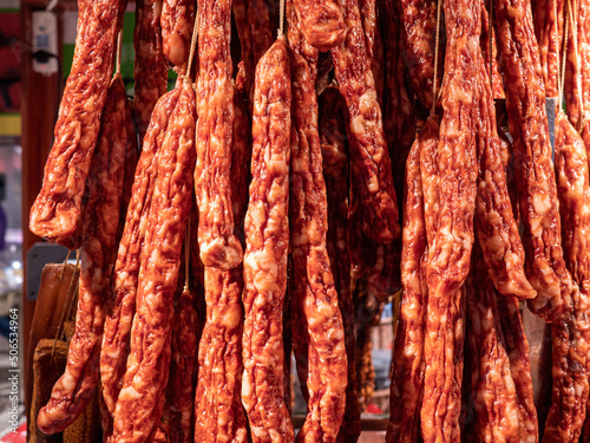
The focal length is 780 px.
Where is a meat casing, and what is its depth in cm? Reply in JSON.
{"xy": [93, 266], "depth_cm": 59.5}
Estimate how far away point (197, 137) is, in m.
0.559
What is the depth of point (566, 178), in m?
0.635
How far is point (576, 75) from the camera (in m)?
0.667
